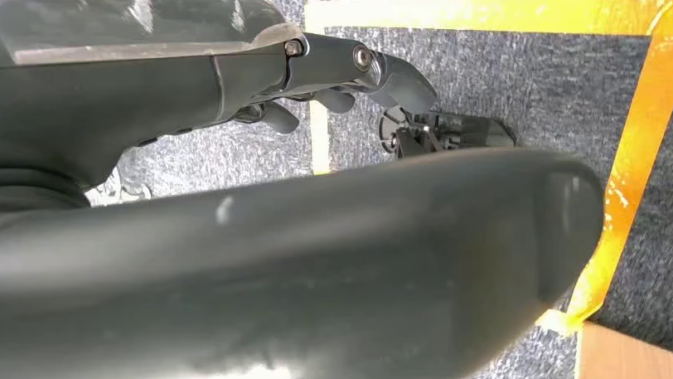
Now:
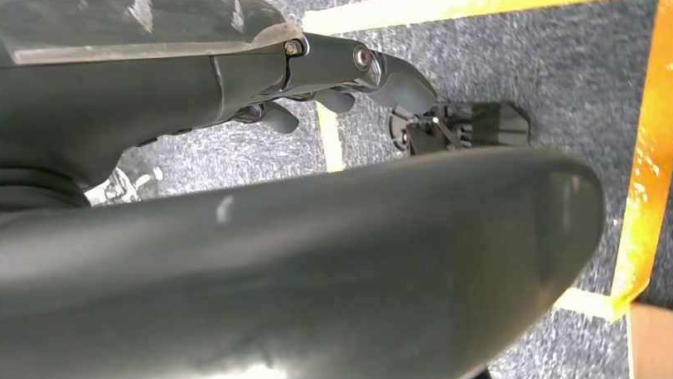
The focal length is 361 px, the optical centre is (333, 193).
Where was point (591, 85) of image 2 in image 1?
[577, 115]
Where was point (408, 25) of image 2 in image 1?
[410, 29]
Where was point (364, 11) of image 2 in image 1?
[368, 8]
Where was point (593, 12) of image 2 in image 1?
[588, 45]
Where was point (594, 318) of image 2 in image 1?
[549, 331]
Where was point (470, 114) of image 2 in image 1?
[460, 126]
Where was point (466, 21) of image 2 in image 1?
[467, 34]
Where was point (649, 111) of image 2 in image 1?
[626, 147]
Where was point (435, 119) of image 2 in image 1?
[425, 127]
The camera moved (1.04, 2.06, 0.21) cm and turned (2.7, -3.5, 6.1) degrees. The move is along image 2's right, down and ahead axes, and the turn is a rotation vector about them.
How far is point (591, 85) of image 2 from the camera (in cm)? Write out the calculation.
Same point in image 1: (577, 115)
Lens distortion: small
Corrected for the turn = (577, 115) rotated by (-2.7, 3.5, -6.1) degrees = (598, 102)
Parallax in y = 102 - 85 = 17 px
Pixels from centre = 102 - 193 = -91 px
Depth = (focal length * move down - pixels from centre * move ahead) / parallax = (361 * 2.06 - (-91) * 0.21) / 17 = (743.66 - (-19.11)) / 17 = 762.77 / 17 = 44.9 cm
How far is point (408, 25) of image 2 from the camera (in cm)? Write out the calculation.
Same point in image 1: (410, 29)
Lens distortion: small
Corrected for the turn = (410, 29) rotated by (-2.7, 3.5, -6.1) degrees = (415, 39)
Parallax in y = 39 - 25 = 14 px
Pixels from centre = 39 - 193 = -154 px
Depth = (focal length * move down - pixels from centre * move ahead) / parallax = (361 * 2.06 - (-154) * 0.21) / 14 = (743.66 - (-32.34)) / 14 = 776 / 14 = 55.4 cm
